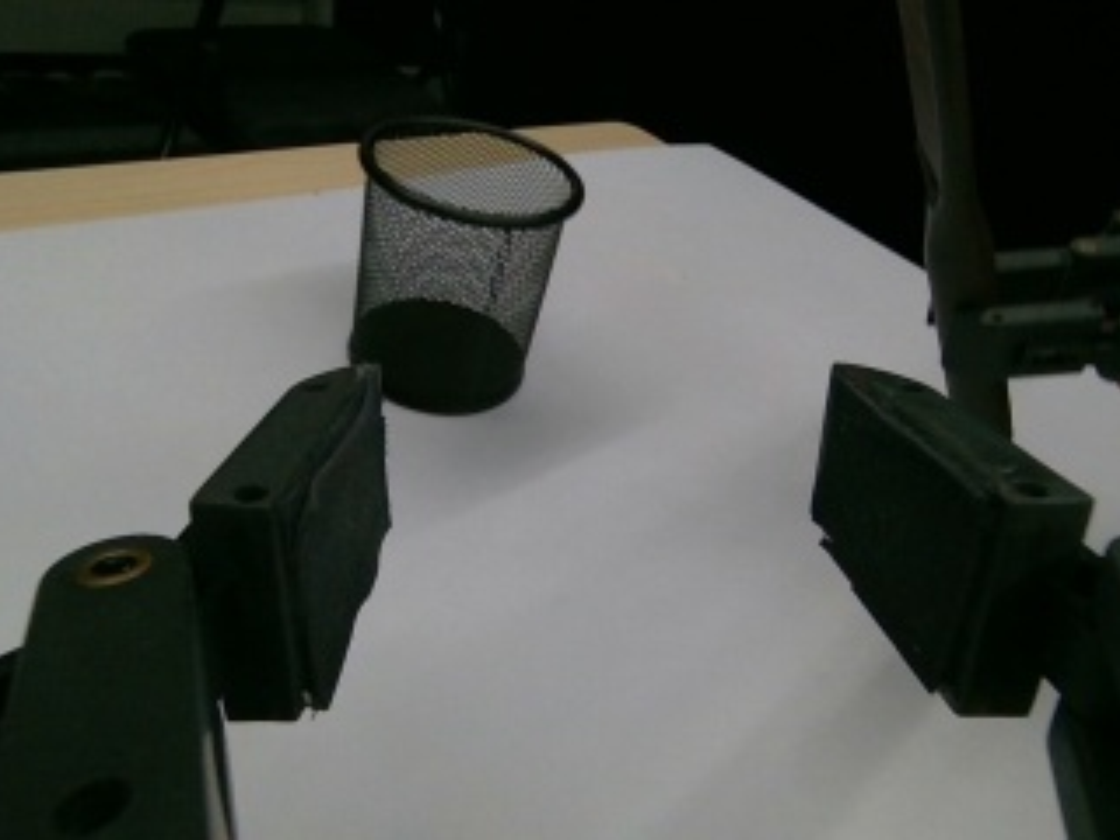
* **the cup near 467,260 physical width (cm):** 8
